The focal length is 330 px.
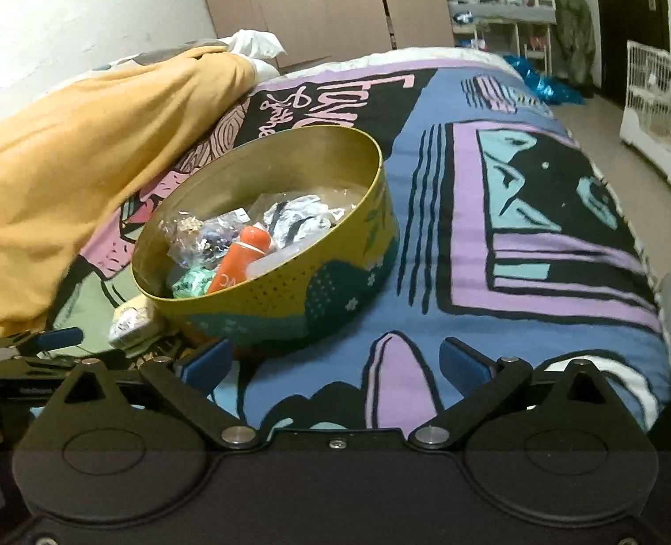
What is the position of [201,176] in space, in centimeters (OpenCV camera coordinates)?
(-17.4, -12.3, 39.1)

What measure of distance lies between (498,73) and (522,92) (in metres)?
0.127

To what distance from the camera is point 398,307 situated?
0.260 meters

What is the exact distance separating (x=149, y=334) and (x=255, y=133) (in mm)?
463

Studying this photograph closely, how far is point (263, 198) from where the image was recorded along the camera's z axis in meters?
0.417

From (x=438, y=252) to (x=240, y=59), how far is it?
886 millimetres

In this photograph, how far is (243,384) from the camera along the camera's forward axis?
24.8 centimetres

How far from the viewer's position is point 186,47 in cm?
78.1

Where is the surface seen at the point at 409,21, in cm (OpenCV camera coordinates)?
(45.6, -154.2, 156.6)

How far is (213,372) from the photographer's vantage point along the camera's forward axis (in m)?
0.113

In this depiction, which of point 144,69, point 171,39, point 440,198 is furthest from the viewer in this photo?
point 171,39

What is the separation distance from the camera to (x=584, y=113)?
1562 millimetres

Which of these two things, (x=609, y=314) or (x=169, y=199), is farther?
(x=169, y=199)

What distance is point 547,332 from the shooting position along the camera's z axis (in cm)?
20.3

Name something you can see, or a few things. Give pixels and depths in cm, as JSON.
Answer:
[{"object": "green packet", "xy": [191, 284], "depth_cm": 30.4}, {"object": "orange tube", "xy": [242, 264], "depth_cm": 27.0}]

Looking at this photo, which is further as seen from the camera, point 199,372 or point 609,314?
point 609,314

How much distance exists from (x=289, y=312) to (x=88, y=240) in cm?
49.3

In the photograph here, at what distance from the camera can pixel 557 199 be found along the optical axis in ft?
0.939
